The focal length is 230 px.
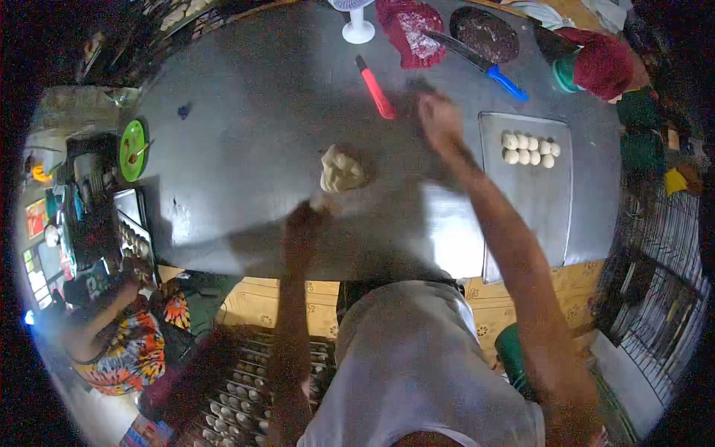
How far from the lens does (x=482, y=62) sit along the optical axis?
39.1 centimetres

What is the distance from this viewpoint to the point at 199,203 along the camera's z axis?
544 mm

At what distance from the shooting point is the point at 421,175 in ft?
1.640

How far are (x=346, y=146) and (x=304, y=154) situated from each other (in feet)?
0.320

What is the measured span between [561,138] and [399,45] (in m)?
0.503

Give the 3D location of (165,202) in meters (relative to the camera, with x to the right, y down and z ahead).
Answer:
(-0.677, -0.074, 0.545)

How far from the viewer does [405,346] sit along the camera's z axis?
360 millimetres

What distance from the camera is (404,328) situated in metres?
0.403

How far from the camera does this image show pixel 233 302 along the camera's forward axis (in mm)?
1655

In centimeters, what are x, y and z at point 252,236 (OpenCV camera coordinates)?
(-30.5, 3.4, 55.6)

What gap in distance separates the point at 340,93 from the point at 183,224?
61.7cm

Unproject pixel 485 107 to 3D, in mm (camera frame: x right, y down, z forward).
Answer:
(286, -282, 443)

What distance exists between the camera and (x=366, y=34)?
0.411 metres

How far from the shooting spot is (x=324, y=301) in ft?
5.103

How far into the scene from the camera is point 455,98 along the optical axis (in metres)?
0.448
